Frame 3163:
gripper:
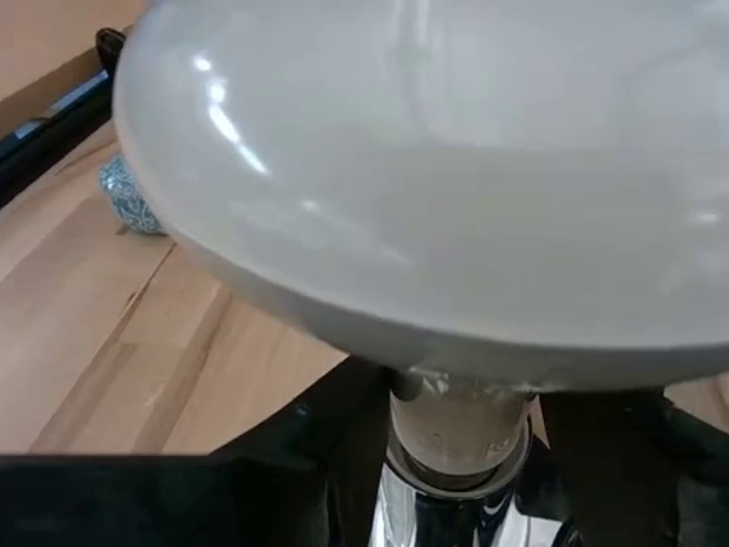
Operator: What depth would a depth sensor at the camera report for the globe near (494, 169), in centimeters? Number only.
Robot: 5.6
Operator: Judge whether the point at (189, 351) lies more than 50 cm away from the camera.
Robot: Nope.
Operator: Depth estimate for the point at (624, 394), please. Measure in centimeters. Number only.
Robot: 7.3
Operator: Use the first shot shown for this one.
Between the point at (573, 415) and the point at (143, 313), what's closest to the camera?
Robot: point at (573, 415)
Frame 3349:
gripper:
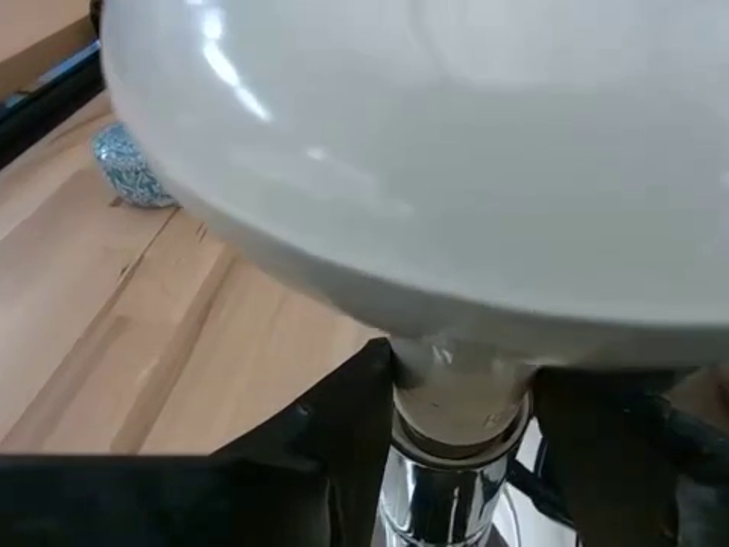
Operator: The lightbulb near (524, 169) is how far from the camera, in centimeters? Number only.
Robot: 5.4
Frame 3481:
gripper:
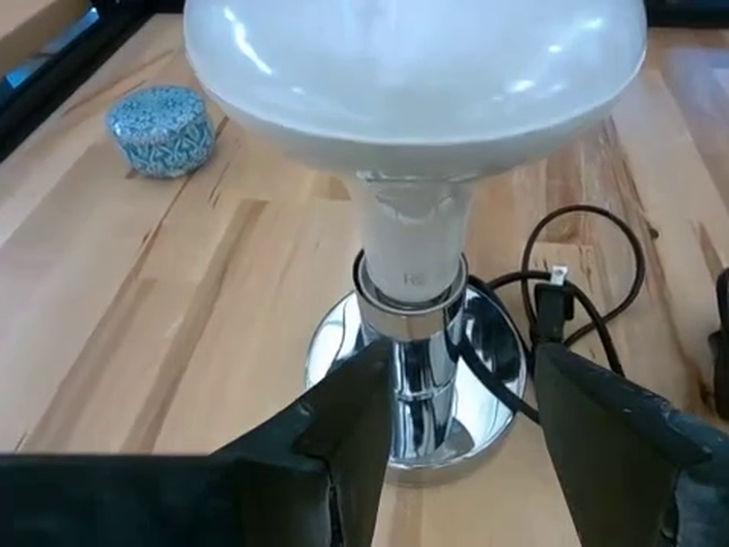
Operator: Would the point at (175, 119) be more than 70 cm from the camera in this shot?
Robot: Nope.
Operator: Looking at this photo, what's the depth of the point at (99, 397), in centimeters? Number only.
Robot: 24.2
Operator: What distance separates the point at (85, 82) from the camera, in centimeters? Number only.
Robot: 44.0
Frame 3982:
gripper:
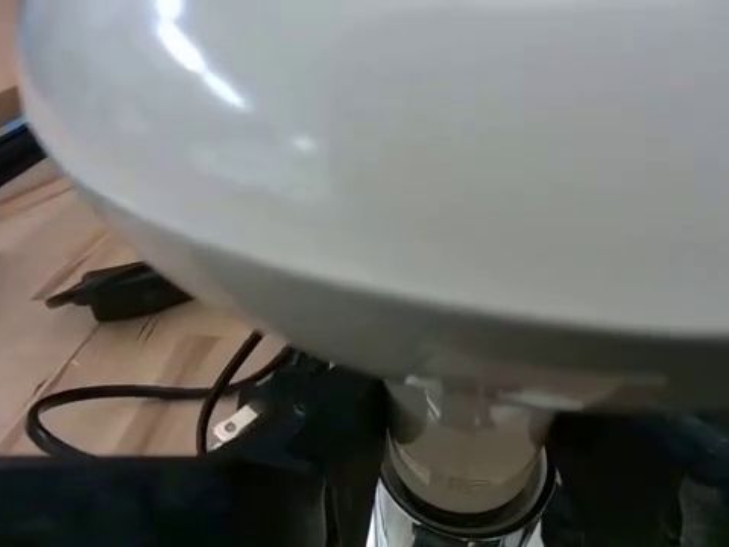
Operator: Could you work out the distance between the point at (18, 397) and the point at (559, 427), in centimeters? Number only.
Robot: 19.7
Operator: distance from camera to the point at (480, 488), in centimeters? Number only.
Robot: 8.9
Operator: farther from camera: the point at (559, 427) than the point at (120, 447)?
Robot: Nope.
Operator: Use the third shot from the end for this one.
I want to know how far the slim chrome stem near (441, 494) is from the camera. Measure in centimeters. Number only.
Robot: 11.4
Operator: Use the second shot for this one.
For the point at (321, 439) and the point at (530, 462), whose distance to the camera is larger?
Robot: point at (530, 462)
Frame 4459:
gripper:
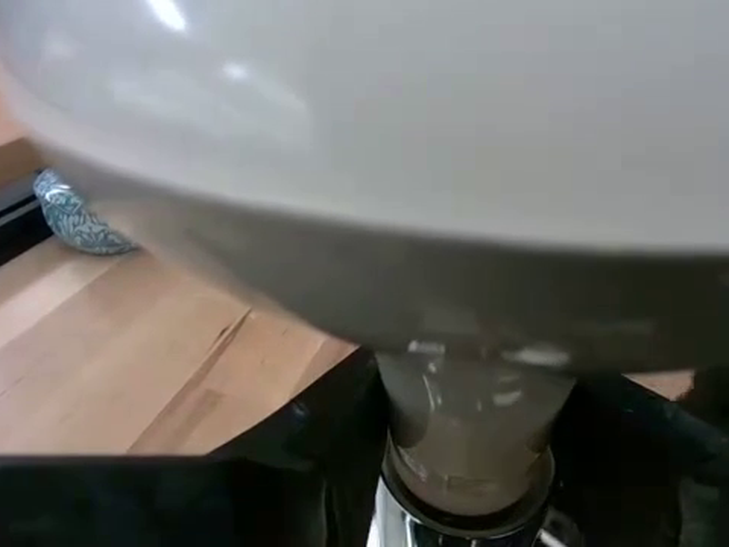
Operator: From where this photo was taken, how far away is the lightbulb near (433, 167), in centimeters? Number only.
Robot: 4.4
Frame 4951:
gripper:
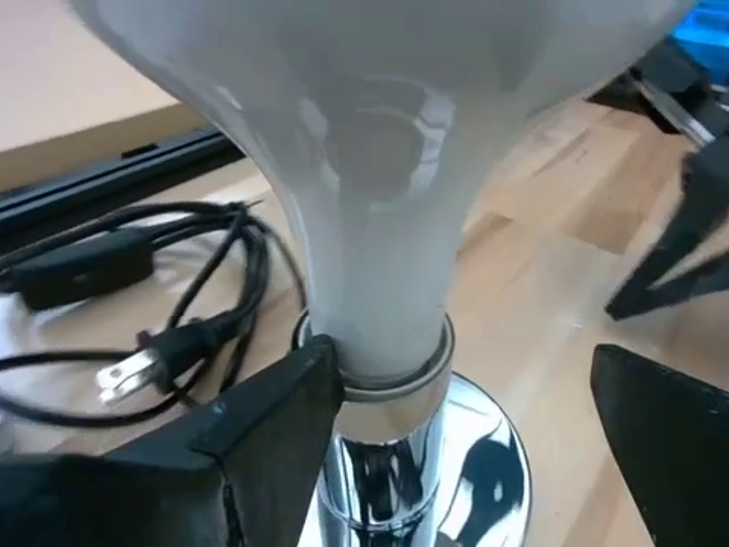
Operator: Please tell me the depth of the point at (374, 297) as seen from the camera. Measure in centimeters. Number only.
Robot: 9.3
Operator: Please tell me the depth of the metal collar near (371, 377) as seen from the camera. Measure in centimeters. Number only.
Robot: 10.9
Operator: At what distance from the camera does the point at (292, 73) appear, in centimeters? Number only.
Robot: 6.3
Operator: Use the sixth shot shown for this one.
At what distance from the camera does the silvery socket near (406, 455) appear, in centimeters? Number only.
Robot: 12.6
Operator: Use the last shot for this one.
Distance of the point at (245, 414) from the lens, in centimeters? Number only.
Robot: 7.2
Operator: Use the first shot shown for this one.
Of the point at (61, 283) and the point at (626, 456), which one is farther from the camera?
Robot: point at (61, 283)
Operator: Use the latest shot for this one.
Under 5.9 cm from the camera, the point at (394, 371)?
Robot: Nope.
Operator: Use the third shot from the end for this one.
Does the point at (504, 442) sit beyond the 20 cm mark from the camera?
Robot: Nope.
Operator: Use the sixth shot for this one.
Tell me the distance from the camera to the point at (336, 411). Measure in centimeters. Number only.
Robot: 10.8
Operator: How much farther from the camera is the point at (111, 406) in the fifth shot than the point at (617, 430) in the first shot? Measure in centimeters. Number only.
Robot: 14.3
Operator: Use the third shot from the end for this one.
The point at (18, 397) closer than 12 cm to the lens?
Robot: Nope.
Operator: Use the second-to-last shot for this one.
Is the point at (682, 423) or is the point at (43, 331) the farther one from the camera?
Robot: point at (43, 331)
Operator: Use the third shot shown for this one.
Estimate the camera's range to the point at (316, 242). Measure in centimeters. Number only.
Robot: 30.9
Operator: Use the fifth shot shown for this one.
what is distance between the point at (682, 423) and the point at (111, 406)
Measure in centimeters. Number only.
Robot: 20.9
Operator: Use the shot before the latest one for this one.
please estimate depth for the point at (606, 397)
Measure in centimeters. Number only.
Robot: 7.3
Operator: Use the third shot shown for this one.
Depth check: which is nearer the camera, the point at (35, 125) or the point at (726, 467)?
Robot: point at (726, 467)
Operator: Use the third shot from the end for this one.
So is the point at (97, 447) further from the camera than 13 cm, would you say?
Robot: Yep.
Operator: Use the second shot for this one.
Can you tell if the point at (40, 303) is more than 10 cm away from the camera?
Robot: Yep.
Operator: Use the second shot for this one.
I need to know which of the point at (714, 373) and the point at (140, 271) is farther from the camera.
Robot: point at (140, 271)
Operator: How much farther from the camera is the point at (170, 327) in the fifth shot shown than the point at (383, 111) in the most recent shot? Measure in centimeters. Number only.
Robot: 18.0
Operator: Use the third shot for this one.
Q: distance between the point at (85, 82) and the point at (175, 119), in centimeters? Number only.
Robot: 17.8
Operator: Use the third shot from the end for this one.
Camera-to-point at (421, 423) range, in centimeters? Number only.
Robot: 7.8
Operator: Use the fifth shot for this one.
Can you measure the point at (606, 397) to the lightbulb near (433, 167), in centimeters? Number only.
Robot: 5.1
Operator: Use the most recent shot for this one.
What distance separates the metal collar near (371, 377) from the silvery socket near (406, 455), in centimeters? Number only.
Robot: 3.0
